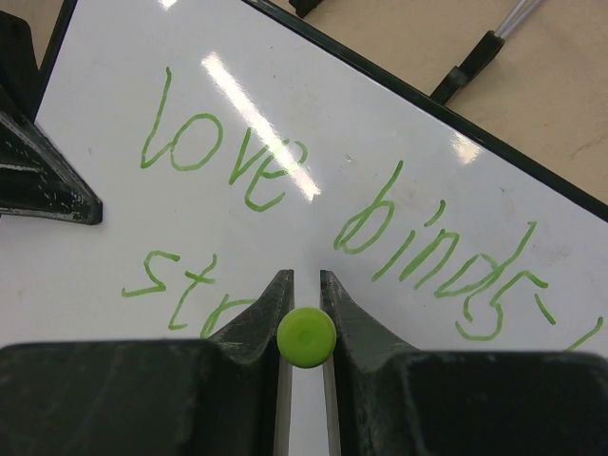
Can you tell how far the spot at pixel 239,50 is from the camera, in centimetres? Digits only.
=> 16.9
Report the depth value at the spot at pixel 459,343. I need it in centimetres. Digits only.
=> 18.0
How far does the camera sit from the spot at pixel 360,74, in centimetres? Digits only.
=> 16.3
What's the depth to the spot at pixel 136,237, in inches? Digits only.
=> 7.7
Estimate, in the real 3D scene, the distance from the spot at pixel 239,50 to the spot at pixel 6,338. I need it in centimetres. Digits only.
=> 21.1
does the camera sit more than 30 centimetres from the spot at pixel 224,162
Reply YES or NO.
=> NO
